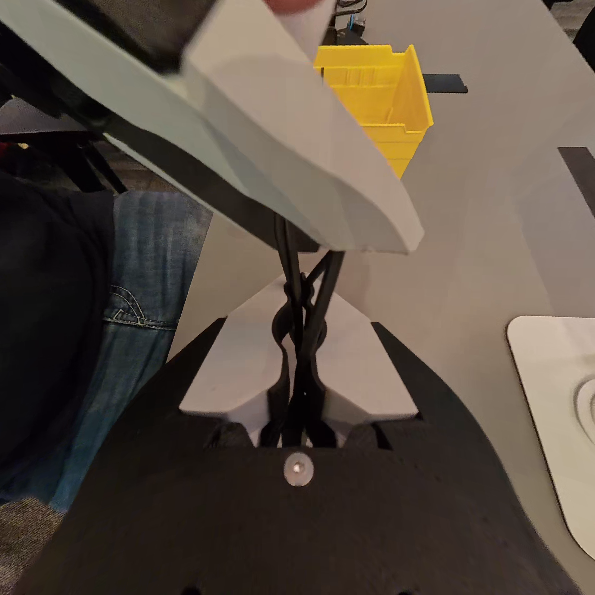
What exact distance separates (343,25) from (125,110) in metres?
0.965

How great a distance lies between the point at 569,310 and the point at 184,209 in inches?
21.75

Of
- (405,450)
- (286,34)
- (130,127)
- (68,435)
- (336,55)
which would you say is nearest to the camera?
(286,34)

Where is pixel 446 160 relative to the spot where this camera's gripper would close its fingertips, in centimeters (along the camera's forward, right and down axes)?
(28.2, 25.9, -22.3)

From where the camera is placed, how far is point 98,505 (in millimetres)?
47

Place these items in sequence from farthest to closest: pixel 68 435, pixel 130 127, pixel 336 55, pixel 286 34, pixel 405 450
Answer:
pixel 336 55
pixel 68 435
pixel 130 127
pixel 405 450
pixel 286 34

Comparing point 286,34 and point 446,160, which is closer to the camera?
point 286,34

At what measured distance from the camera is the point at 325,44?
593mm

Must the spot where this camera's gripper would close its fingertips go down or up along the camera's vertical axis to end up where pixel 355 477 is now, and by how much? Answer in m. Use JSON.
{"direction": "down", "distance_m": 0.050}

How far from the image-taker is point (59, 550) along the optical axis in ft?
0.139

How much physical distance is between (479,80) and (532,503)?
75.5 centimetres

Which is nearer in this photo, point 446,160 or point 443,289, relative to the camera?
point 443,289

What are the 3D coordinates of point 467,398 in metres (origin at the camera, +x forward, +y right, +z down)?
(0.273, 0.186, 0.111)

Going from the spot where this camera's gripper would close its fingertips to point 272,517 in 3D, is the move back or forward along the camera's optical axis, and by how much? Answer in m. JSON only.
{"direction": "back", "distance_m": 0.109}

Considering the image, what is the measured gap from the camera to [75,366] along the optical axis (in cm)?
28.5

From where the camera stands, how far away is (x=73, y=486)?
297mm

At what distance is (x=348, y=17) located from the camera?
27.53 inches

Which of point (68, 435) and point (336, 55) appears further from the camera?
point (336, 55)

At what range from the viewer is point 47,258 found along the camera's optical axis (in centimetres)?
26.7

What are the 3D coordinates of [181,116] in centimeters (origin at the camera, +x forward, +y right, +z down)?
(3.9, -1.8, -2.8)

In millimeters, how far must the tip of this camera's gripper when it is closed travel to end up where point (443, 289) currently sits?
262

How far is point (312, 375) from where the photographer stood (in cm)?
7.3

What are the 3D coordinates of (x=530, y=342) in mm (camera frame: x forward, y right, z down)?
(292, 272, 52)

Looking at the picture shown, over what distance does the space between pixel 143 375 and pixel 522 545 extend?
386 millimetres

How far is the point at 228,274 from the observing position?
35.0 centimetres

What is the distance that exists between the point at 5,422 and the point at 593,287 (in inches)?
26.14

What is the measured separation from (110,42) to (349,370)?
0.080 m
